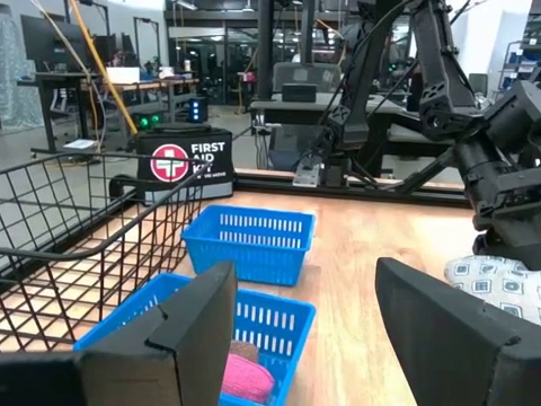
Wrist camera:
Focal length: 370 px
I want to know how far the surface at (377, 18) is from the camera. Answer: 57.5 centimetres.
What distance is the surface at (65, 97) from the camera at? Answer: 344.1 centimetres.
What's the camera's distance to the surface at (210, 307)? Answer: 7.6 centimetres.
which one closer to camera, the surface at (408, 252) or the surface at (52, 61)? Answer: The surface at (408, 252).
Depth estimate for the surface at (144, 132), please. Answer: 63.2 centimetres.
